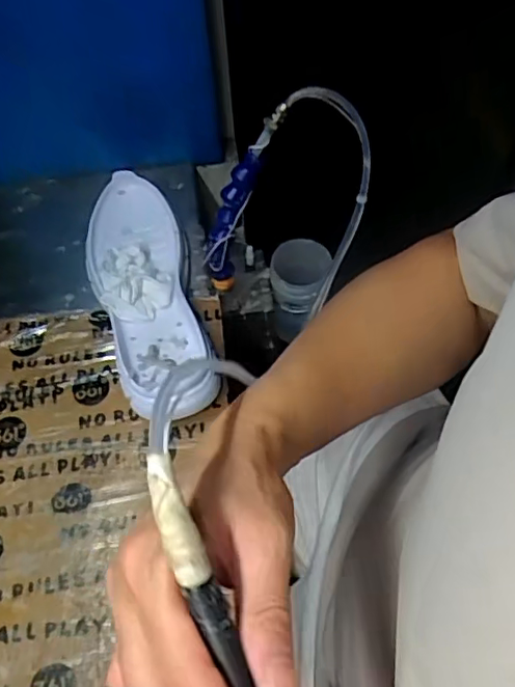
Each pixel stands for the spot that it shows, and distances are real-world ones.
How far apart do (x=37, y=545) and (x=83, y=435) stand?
102 mm

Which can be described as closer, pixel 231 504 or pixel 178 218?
pixel 231 504

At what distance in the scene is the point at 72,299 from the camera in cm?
63.7

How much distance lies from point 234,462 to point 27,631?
315 mm

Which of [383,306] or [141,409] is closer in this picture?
[383,306]

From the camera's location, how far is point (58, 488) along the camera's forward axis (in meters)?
0.53

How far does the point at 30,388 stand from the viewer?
580mm

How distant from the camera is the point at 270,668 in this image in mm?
212

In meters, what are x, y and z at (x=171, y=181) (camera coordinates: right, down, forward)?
(-0.100, -0.189, 0.721)

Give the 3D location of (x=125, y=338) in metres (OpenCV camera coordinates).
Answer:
(-0.125, -0.004, 0.576)

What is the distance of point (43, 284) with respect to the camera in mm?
654

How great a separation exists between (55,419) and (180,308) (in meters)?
0.16

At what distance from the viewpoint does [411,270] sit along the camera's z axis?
388 mm

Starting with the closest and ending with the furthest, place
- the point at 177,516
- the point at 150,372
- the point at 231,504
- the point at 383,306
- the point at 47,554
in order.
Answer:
the point at 177,516 → the point at 231,504 → the point at 383,306 → the point at 47,554 → the point at 150,372

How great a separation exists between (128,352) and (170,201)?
7.87 inches

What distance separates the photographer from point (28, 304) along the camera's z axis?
641 mm

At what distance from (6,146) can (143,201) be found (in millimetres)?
167

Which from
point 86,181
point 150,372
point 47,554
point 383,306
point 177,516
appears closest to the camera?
point 177,516

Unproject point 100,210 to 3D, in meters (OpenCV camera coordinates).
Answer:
(-0.171, -0.144, 0.671)

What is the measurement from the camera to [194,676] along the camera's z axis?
0.21 meters

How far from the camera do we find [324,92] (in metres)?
0.52

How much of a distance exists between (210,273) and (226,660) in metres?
0.46
